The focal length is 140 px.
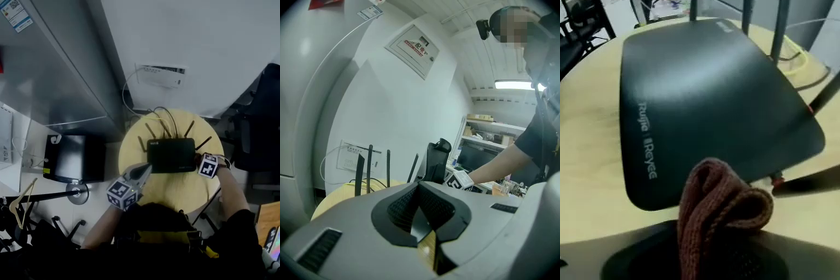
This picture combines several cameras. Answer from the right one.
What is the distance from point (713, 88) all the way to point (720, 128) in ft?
0.142

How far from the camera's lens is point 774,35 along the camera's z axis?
5.63 inches

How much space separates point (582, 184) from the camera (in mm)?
143

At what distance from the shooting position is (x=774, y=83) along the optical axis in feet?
0.444

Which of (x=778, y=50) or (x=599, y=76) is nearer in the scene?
(x=778, y=50)

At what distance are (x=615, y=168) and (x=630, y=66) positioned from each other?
0.122 metres

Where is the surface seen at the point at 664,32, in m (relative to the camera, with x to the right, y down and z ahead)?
(-0.052, -0.159, 0.181)

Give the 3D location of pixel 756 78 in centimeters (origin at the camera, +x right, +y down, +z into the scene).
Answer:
(5.8, -6.5, 13.8)

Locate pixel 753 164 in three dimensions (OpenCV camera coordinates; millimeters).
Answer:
(40, 18, 103)

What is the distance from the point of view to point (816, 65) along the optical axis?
0.225 metres

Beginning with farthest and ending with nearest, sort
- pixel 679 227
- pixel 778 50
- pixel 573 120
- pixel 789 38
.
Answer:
pixel 789 38 > pixel 573 120 > pixel 778 50 > pixel 679 227

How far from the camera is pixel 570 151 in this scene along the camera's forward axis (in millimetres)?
160

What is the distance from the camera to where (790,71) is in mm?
204

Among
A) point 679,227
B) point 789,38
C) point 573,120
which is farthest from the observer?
point 789,38

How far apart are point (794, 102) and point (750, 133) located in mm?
63

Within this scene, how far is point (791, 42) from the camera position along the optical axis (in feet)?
0.773

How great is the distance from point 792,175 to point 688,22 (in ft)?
0.869

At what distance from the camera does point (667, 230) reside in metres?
0.076

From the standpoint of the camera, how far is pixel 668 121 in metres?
0.118

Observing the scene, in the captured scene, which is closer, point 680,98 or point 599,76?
point 680,98

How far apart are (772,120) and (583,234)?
240 mm

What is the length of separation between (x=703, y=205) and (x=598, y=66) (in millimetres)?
314

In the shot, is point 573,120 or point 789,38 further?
point 789,38
